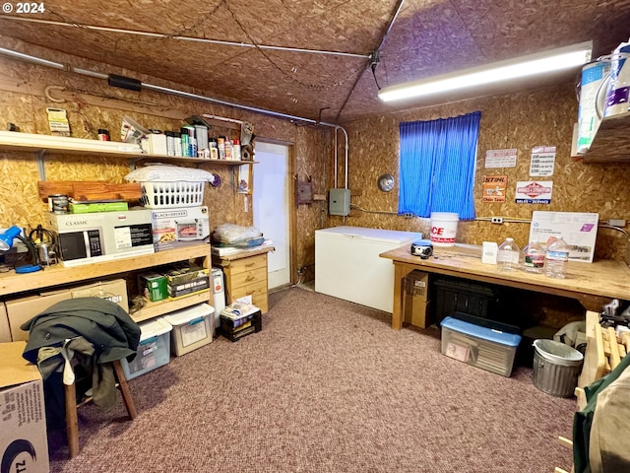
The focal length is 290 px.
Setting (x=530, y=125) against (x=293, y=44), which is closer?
(x=293, y=44)

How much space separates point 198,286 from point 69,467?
1.27 metres

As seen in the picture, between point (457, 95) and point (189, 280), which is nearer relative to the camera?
point (189, 280)

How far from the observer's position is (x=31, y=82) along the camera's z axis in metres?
1.93

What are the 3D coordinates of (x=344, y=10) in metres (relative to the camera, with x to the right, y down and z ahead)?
(0.15, -1.20, 1.54)

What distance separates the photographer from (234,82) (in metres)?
2.57

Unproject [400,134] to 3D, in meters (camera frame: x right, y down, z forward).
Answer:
(1.04, -1.25, 3.54)

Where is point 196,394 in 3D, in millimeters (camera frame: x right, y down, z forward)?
(-790, 1052, 1932)

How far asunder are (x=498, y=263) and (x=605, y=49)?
1587 millimetres

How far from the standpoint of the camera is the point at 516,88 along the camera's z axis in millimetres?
2670

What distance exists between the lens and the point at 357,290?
11.1 ft

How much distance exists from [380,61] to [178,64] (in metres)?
1.52

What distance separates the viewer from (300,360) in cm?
231

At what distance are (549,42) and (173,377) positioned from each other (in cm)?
341

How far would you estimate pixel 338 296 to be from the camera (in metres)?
3.61

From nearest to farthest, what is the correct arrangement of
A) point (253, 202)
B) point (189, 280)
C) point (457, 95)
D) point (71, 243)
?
point (71, 243)
point (189, 280)
point (457, 95)
point (253, 202)

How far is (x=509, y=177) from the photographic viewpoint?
288cm

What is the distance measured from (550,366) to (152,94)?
3.65 m

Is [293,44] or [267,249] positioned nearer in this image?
[293,44]

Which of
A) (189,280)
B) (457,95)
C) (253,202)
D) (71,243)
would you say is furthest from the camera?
(253,202)

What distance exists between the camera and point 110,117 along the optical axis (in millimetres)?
2281

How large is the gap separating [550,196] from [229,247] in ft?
10.0

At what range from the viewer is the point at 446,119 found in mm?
3172
